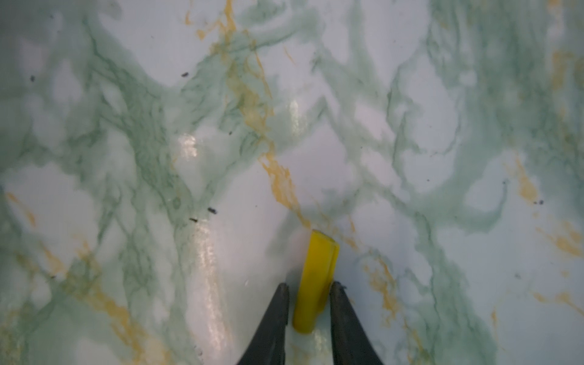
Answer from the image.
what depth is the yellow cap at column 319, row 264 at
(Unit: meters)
Approx. 0.091 meters
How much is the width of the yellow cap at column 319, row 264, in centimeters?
Approx. 1.3 centimeters
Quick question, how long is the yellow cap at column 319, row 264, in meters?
Approx. 0.044 meters
